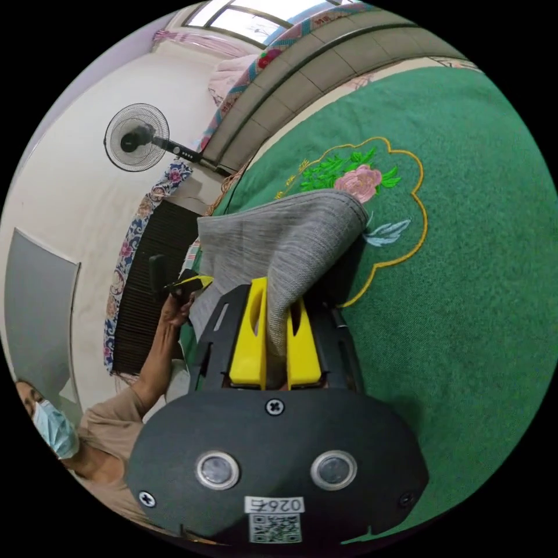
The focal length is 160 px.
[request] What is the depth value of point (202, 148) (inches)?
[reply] roughly 41.0 in
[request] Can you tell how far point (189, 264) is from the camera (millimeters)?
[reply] roughly 1009 mm
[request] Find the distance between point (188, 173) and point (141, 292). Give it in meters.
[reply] roughly 1.084 m
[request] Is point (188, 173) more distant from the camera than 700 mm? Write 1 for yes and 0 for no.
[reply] 1
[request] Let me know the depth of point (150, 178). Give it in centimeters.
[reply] roughly 95.5 cm
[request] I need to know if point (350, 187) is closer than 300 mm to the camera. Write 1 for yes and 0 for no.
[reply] 1
